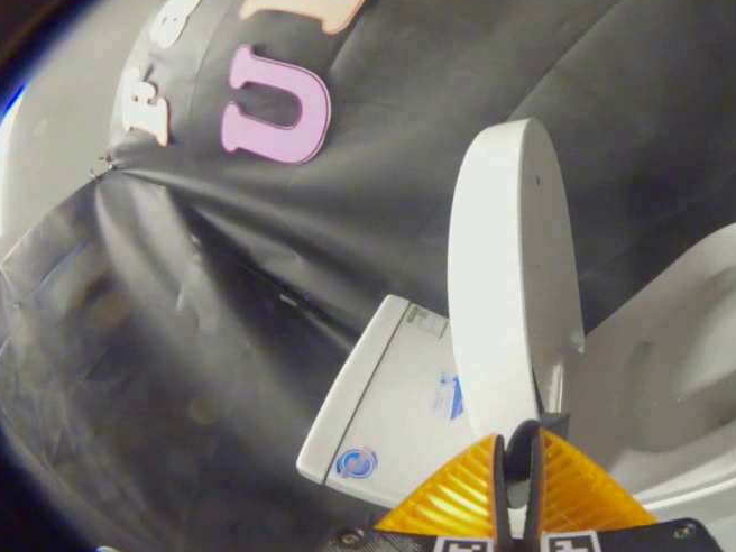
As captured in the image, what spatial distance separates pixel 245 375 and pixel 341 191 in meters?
0.51

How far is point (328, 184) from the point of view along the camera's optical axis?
0.83 m

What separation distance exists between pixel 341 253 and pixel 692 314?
2.502 ft

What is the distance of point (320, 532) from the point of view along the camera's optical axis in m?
0.61

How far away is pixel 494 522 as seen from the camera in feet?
0.24

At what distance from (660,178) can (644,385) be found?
1.344ft

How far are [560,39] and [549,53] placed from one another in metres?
0.04

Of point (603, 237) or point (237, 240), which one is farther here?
point (237, 240)

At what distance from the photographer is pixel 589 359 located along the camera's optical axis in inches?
16.58

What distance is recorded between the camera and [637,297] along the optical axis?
1.268 feet

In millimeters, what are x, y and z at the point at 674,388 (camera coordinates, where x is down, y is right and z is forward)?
(176, 390, 338)

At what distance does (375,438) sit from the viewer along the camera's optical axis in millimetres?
402

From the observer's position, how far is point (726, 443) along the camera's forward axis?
159 mm

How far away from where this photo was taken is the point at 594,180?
1.747ft

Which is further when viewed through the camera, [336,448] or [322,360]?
[322,360]

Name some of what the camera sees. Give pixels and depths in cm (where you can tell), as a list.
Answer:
- white toilet lid (507, 260)
- open bowl (720, 350): 28.7 cm
- white tank (384, 406): 43.6 cm

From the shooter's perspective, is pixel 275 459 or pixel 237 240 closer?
pixel 275 459

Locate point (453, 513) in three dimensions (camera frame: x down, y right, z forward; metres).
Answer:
(0.077, 0.017, 0.083)
